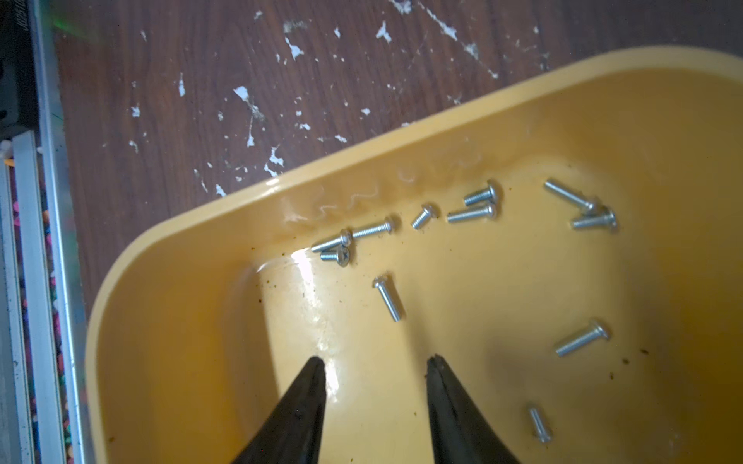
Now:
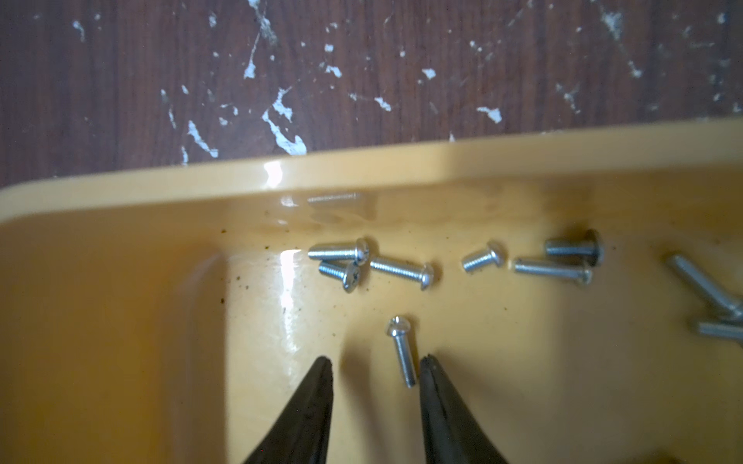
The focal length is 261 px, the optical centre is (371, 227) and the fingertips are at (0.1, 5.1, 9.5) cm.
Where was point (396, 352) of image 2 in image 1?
[383, 299]
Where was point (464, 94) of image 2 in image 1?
[391, 118]
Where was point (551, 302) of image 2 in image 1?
[478, 237]
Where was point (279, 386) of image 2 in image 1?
[310, 350]
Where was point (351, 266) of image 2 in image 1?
[340, 248]
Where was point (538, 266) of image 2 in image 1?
[462, 213]
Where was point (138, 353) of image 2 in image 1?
[210, 347]
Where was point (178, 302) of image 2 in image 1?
[230, 309]
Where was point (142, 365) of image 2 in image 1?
[213, 355]
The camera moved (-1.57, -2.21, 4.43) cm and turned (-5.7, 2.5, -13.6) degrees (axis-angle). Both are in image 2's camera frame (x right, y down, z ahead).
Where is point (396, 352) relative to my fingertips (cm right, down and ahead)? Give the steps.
Same point in image 1: (383, 299)
Lens distortion: small
Corrected for the turn = (383, 299) rotated by (5.7, -2.5, 13.6) degrees = (358, 271)
Parallax in y = 271 - 352 = -81 px
Pixels from centre = 271 - 227 = 44 px
Depth = (focal length * move down - pixels from centre * move ahead) / parallax = (261 * (-2.21) - 44 * 4.43) / (-81) = (-576.81 - 194.92) / (-81) = -771.73 / (-81) = 9.5 cm
Right of the camera ≈ 0.9 cm
Down from the camera ≈ 4.3 cm
Offset = (right, down, depth) - fingertips = (0.9, 4.3, 9.5) - (0.1, 5.1, 9.5) = (0.8, -0.8, 0.0) cm
Would closing now pinch that exact spot? yes
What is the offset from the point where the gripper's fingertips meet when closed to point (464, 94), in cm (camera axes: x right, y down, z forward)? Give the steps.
Same point in image 1: (391, 118)
Lens distortion: small
Corrected for the turn = (391, 118) rotated by (5.7, -2.5, 13.6) degrees = (410, 94)
Parallax in x = 410 - 464 = -54 px
Pixels from centre = 410 - 371 = 39 px
Depth = (focal length * move right - pixels from centre * move ahead) / parallax = (261 * (-1.57) - 39 * 4.43) / (-54) = (-409.77 - 172.77) / (-54) = -582.54 / (-54) = 10.8 cm
Right of the camera ≈ 3.9 cm
Down from the camera ≈ -5.1 cm
Offset = (right, down, depth) - fingertips = (3.9, -5.1, 10.8) - (0.1, 5.1, 9.5) = (3.8, -10.2, 1.3) cm
Would closing now pinch that exact spot? no
